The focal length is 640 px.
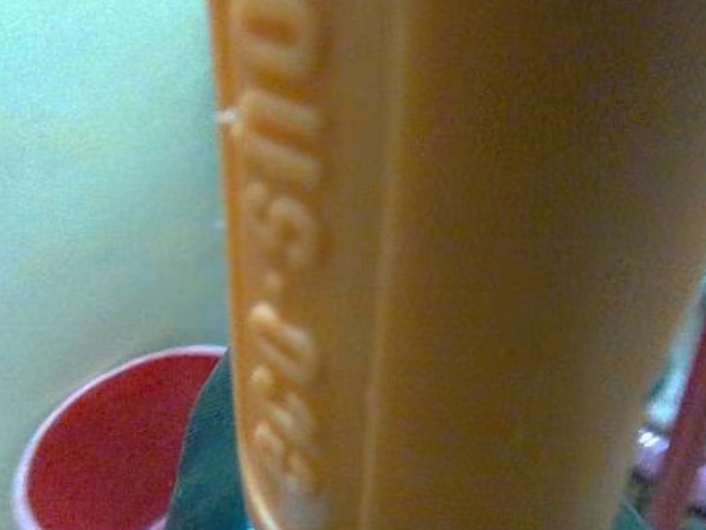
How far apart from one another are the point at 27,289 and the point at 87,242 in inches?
3.19

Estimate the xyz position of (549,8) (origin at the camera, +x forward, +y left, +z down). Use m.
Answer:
(0.040, -0.012, -0.016)

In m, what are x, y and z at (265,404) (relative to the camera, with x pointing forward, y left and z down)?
(0.066, 0.009, 0.014)

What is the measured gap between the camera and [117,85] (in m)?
0.657

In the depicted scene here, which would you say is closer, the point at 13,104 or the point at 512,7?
the point at 512,7

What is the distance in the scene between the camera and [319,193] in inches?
2.03

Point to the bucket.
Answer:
[117, 461]

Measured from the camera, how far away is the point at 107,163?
26.84 inches

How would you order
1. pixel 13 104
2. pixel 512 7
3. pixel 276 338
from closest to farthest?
1. pixel 512 7
2. pixel 276 338
3. pixel 13 104

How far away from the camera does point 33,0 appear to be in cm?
55.5

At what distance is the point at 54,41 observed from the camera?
0.585 metres

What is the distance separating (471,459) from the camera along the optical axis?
0.058m

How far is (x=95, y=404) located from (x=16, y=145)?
0.315 meters

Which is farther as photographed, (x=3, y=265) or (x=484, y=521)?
(x=3, y=265)

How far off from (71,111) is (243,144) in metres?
0.649

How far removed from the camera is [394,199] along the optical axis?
1.91 inches

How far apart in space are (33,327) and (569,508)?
0.727 m

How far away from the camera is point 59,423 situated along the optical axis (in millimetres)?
708
